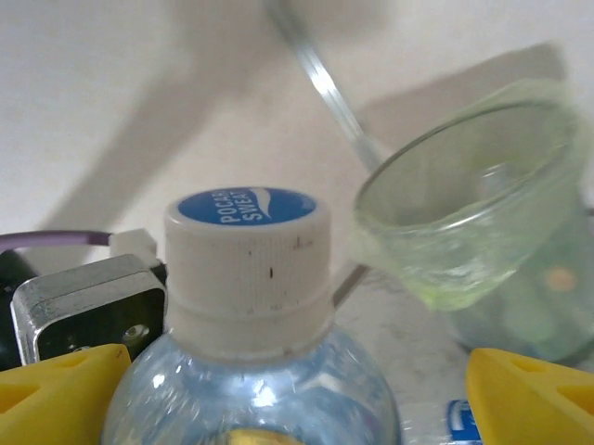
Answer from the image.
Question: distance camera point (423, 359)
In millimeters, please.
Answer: It's about 593 mm away.

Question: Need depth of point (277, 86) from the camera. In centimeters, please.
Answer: Maybe 80.7 cm.

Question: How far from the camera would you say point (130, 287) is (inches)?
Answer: Around 4.9 in.

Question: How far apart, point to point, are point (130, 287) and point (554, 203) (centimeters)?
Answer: Close to 36.6 cm.

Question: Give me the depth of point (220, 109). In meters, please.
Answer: Depth: 0.743 m.

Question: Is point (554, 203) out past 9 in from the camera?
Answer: yes

